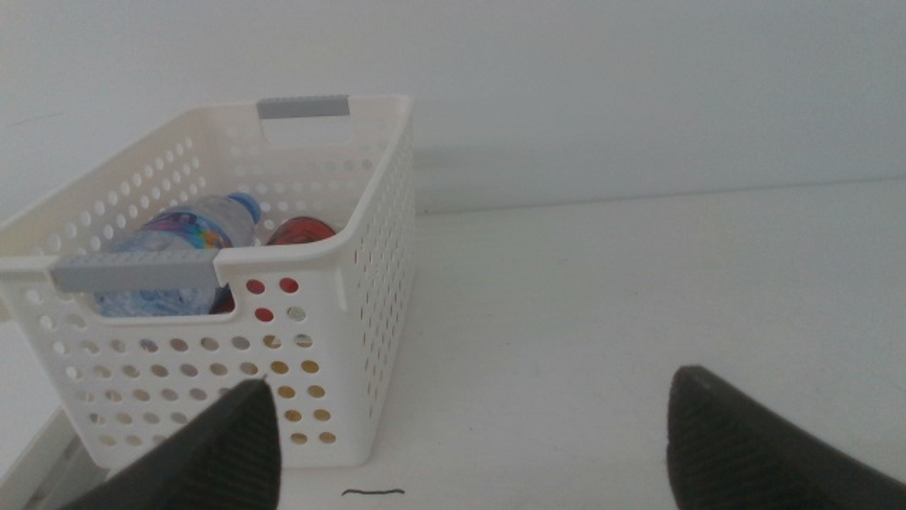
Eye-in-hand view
How far should the end effector advance along its axis to be level with the bottle seen at (208, 224)? Answer in mm. Roughly is fine. Number only.
276
is the bottle seen at (208, 224) left of the jaws
yes
